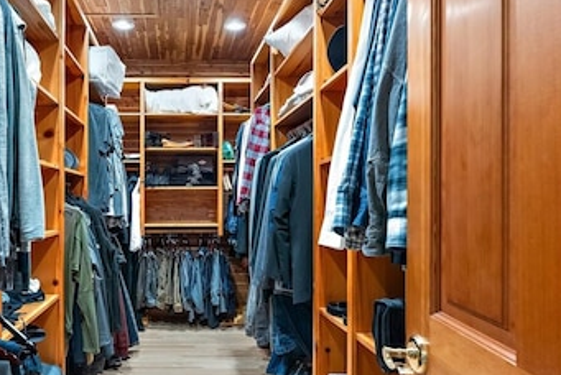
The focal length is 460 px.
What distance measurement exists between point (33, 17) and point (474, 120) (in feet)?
6.45

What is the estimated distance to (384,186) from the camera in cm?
129

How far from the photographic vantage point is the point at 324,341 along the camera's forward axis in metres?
2.34

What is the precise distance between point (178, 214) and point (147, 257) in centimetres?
56

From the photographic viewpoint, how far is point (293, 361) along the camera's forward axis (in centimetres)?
305

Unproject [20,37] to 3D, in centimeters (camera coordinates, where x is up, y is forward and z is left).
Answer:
(48, 133, 82)

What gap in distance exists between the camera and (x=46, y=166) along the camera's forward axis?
2062 millimetres

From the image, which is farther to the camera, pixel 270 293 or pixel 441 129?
pixel 270 293

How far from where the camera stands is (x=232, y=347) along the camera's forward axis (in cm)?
369

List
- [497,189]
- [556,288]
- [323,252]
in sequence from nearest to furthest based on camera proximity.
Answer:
[556,288] < [497,189] < [323,252]

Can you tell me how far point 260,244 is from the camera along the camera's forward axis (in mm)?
2474

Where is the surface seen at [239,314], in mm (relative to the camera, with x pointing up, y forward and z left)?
(-1231, 4455, 427)

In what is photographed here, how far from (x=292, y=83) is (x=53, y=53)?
165cm

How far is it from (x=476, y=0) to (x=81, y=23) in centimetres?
261

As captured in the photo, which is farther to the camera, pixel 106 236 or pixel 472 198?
pixel 106 236

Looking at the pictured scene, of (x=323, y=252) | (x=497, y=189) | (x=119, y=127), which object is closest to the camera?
(x=497, y=189)

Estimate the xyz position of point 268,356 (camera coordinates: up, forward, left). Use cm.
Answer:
(-127, 352, 12)

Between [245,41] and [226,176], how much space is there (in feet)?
4.07

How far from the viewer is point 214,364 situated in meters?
3.29

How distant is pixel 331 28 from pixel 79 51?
1.60 metres

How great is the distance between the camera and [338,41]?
218 cm

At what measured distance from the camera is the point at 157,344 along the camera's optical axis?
3.66 metres

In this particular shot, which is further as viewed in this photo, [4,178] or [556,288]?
[4,178]
